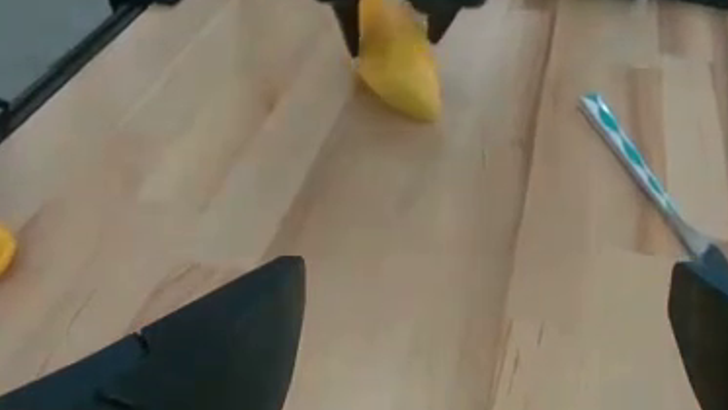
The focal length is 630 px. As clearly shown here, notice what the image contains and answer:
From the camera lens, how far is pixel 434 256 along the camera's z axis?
1.209 feet

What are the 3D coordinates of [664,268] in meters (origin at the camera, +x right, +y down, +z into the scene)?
(0.179, 0.038, 0.359)

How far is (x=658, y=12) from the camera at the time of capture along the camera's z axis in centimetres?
55.3

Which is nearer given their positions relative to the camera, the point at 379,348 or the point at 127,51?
the point at 379,348

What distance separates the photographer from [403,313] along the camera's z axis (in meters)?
0.34

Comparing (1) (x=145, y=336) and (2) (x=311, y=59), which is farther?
(2) (x=311, y=59)

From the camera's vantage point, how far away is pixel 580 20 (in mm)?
540

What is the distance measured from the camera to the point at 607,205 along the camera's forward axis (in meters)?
0.39

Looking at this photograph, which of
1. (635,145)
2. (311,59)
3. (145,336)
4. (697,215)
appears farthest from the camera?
(311,59)

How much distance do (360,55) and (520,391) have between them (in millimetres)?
259

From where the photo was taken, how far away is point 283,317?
0.10 metres

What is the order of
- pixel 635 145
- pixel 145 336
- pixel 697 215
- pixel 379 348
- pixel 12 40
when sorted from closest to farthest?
pixel 145 336, pixel 379 348, pixel 697 215, pixel 635 145, pixel 12 40

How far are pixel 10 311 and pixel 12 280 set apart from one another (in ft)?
0.07

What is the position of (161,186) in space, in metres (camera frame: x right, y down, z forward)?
(-0.123, -0.012, 0.407)

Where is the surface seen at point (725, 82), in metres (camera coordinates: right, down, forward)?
(0.297, -0.100, 0.482)

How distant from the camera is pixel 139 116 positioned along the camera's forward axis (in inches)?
17.75

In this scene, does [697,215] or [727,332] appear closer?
[727,332]

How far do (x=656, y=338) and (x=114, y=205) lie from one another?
0.32m

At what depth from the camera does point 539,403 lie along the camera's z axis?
12.10 inches

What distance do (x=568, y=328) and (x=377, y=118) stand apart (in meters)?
0.20

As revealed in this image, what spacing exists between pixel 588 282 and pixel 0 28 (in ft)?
6.61

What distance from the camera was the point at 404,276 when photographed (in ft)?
1.18

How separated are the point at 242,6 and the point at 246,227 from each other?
0.815 ft
